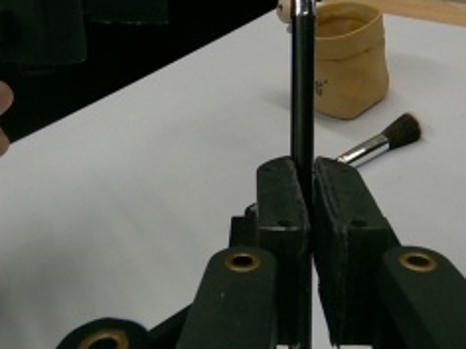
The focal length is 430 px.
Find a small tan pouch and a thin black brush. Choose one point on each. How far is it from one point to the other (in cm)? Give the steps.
Small tan pouch: pixel (350, 66), depth: about 33.8 cm
Thin black brush: pixel (303, 50), depth: about 8.7 cm
Gap across the image: about 8.1 cm
Depth gap = 33.8 - 8.7 = 25.1 cm
Straight-line distance = sqrt(gap across the image^2 + depth gap^2) = sqrt(8.1^2 + 25.1^2) = 26.4 cm
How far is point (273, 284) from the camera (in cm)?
6.5
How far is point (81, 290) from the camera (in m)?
0.29
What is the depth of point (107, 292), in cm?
28.3
